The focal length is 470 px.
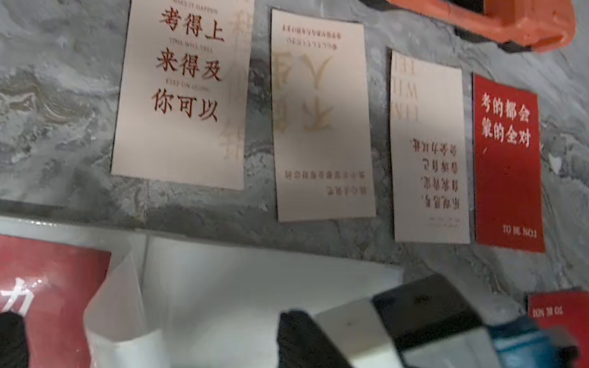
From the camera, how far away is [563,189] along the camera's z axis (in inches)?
22.96

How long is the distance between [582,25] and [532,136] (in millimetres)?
181

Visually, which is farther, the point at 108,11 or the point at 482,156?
the point at 482,156

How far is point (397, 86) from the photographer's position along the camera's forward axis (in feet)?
1.41

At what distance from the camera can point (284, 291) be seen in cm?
32.9

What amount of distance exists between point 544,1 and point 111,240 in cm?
41.5

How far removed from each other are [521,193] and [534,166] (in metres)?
0.03

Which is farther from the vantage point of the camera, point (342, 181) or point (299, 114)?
point (342, 181)

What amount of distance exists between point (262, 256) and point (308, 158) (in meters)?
0.09

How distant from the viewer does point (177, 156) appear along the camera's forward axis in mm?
301

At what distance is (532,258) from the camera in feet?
1.77

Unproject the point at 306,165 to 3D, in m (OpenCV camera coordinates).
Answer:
(0.006, -0.015, 0.369)

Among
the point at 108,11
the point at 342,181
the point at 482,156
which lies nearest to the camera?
the point at 108,11

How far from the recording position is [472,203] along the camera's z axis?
0.49 meters

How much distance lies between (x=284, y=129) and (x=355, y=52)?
0.317 feet

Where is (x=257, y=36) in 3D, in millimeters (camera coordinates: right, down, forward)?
(-26, -101, 343)

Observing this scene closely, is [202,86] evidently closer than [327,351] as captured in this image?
No

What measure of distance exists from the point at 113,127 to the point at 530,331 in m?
0.21

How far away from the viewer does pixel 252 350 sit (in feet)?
1.03

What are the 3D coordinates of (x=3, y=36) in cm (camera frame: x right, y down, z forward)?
(-16.2, -7.5, 22.7)

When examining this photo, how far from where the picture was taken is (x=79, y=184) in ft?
0.85

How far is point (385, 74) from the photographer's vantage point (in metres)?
0.43

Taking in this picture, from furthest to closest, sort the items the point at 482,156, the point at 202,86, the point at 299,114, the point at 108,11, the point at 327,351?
the point at 482,156, the point at 299,114, the point at 202,86, the point at 108,11, the point at 327,351
